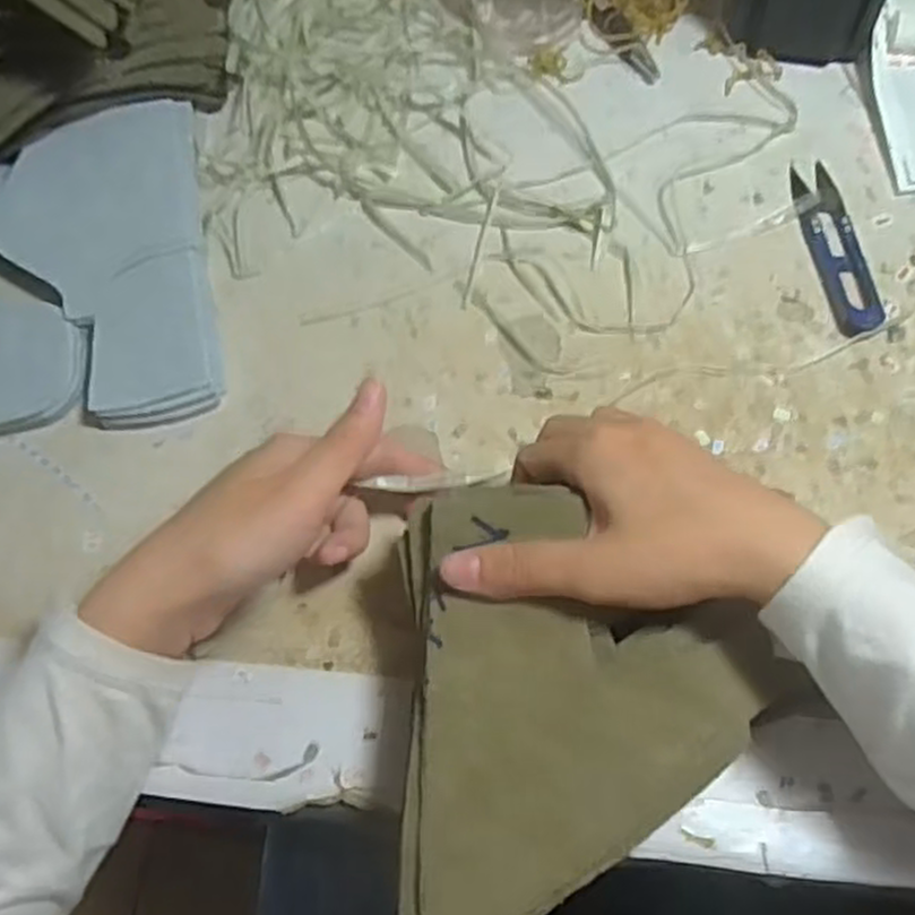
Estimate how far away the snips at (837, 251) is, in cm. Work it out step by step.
Edge pixels: (794, 167), (859, 338)
True size ≈ 9.1 cm
Size in pixels = sqrt((859 - 794)^2 + (338 - 167)^2) = 183 px
Focal length ≈ 870 px
Distance from the camera = focal length * true size / size in pixels = 870 * 9.1 / 183 = 43.3 cm
